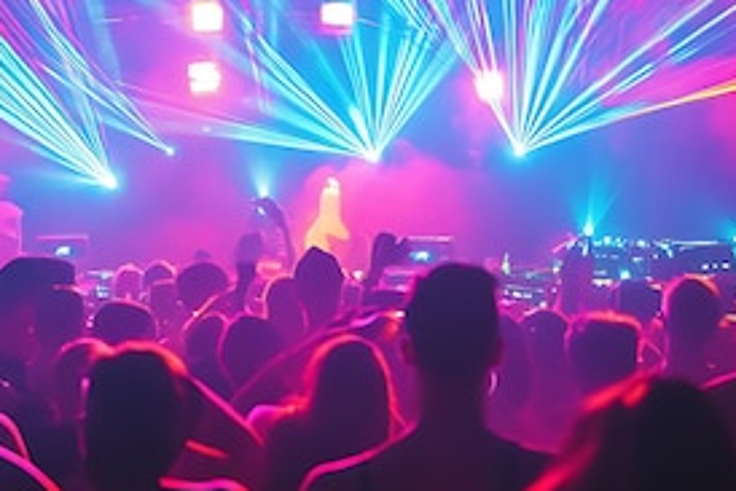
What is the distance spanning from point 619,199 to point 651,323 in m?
12.9

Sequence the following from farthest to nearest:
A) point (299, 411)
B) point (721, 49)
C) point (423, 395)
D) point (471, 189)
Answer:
point (471, 189) > point (721, 49) > point (299, 411) > point (423, 395)

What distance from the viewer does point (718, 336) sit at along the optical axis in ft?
21.0

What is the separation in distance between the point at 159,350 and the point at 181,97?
748 inches

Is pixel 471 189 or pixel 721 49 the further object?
pixel 471 189

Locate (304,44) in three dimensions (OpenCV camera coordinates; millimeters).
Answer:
(-1015, -3238, 20721)

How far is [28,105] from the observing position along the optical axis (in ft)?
66.8

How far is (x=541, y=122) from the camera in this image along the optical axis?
20505mm

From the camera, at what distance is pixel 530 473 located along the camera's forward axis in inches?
126

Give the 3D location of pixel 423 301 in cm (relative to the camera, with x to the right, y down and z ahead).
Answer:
(14, 14, 336)

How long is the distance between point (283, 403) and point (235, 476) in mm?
861

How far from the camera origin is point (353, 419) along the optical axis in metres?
3.98

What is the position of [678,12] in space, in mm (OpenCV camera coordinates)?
(4083, -3092, 17297)

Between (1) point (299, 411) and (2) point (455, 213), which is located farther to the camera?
(2) point (455, 213)

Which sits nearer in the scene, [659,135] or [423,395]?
[423,395]

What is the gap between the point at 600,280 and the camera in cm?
1381

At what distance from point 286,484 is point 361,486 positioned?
95 cm

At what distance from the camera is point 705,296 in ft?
18.4

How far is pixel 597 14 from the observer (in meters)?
18.4

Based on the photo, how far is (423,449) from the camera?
3.17m

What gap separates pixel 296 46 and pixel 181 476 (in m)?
17.2

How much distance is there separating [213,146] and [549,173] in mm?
5622

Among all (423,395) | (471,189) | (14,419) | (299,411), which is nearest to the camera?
(423,395)
